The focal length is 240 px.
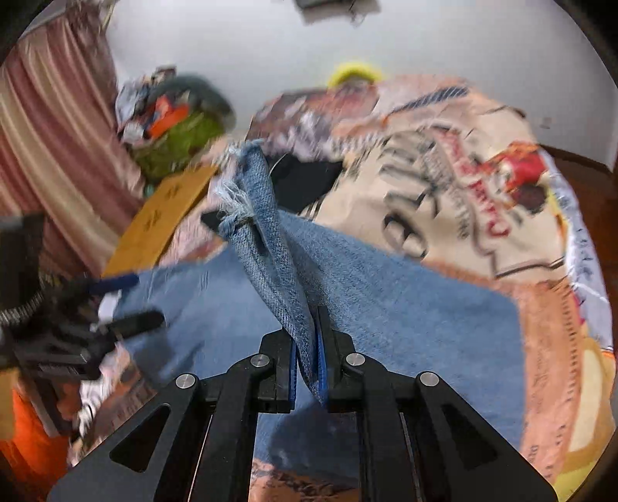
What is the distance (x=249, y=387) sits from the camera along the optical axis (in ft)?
0.210

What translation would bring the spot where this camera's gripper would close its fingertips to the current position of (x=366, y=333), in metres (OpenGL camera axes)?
(0.044, -0.016, -0.026)

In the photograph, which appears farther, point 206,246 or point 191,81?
point 191,81

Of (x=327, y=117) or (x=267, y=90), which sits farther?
(x=267, y=90)

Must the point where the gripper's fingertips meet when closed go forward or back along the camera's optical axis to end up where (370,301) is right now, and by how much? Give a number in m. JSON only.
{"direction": "forward", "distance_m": 0.043}

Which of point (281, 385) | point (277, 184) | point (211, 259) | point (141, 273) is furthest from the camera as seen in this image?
point (277, 184)

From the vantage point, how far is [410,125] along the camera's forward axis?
40.9cm

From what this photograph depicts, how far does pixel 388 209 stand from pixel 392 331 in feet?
0.518

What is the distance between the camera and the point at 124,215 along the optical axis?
1.321 m

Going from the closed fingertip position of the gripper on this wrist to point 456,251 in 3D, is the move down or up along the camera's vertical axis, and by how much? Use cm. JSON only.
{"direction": "up", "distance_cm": 4.2}

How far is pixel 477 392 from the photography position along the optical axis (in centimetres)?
10.7

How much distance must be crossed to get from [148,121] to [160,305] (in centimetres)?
167.2

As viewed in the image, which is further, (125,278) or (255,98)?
(255,98)

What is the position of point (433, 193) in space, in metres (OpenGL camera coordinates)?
(0.159, 0.076, -0.250)

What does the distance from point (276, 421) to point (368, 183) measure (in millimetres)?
274

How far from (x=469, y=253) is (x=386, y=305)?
15.8 centimetres

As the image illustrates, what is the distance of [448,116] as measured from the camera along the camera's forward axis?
0.369 metres

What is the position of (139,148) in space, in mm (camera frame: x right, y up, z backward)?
(-1156, 770, -1276)

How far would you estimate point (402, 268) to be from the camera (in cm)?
19.4

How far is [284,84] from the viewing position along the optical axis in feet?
3.913

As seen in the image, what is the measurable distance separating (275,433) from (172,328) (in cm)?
20.2

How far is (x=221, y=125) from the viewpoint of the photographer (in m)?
1.520

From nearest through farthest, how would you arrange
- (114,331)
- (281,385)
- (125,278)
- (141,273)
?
(281,385) < (114,331) < (125,278) < (141,273)

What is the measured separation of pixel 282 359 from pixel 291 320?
0.017 metres

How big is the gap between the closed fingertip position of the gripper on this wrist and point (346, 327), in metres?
0.042

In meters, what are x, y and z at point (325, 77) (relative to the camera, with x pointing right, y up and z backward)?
(0.137, 1.044, -1.101)

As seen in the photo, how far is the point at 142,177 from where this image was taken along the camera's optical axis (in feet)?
4.778
